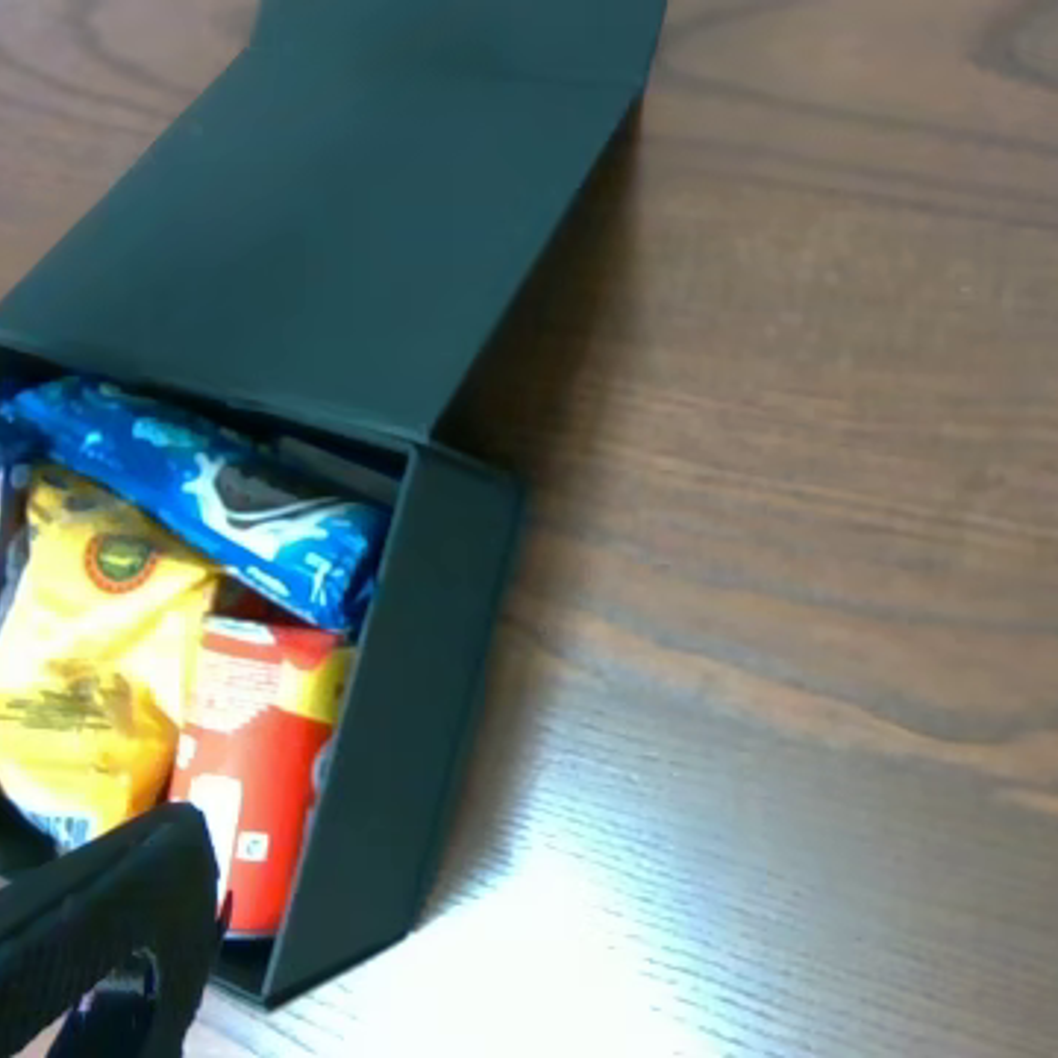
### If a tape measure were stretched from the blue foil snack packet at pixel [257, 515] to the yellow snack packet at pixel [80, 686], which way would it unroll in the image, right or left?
Left

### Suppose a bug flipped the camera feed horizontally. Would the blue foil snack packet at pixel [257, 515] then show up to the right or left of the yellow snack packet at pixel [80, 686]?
Left

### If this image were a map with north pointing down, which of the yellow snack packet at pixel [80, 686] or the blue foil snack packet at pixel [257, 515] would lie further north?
The yellow snack packet

